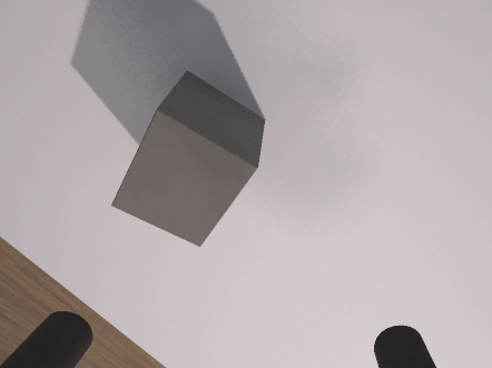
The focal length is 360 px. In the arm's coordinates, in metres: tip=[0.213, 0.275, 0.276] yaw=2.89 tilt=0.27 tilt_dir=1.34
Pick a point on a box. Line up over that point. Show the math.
Box: pixel (192, 160)
Spot straight below the gripper: (276, 47)
Gap right in the picture ≈ -0.058 m
Gap up in the picture ≈ -0.060 m
Picture right, in the arm's axes = (cos(yaw), sin(yaw)) = (cos(2.89), sin(2.89)) = (-0.969, 0.249)
Picture up, in the arm's axes = (-sin(yaw), cos(yaw)) = (-0.249, -0.969)
Move = gap right · picture right + gap up · picture up = -0.058 · (-0.969, 0.249) + (-0.060) · (-0.249, -0.969) = (0.071, 0.044) m
New position = tip + move = (0.213, 0.275) + (0.071, 0.044) = (0.284, 0.319) m
Distance to move = √(0.071² + 0.044²) = 0.084 m
Lined up to begin with (within 0.02 m)? 0.084 ≥ 0.02, so no
